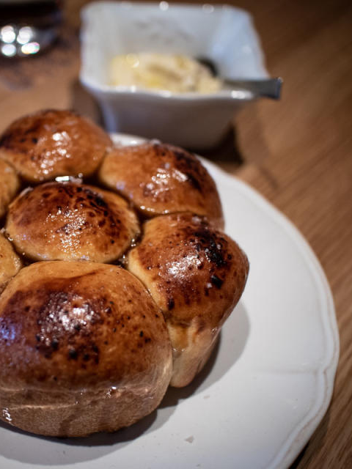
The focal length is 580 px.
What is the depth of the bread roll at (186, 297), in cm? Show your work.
Opposite edges: (184, 212), (184, 387)
Real span ≈ 6.2 cm
Span in the image = 387 − 212 = 175 px
Depth = focal length × real span / span in the image = 580 × 6.2 / 175 = 20.5 cm
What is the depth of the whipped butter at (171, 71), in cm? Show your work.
Opposite edges: (108, 73), (220, 82)
Real span ≈ 6.5 cm
Span in the image = √((220 − 108)² + (82 − 73)²) = 112 px
Depth = focal length × real span / span in the image = 580 × 6.5 / 112 = 33.7 cm
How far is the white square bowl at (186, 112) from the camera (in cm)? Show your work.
Opposite edges: (79, 74), (269, 74)
Real span ≈ 11.0 cm
Span in the image = 269 − 79 = 190 px
Depth = focal length × real span / span in the image = 580 × 11.0 / 190 = 33.6 cm
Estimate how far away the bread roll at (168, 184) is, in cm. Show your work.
Opposite edges: (97, 173), (218, 193)
Real span ≈ 5.0 cm
Span in the image = √((218 − 97)² + (193 − 173)²) = 123 px
Depth = focal length × real span / span in the image = 580 × 5.0 / 123 = 23.6 cm
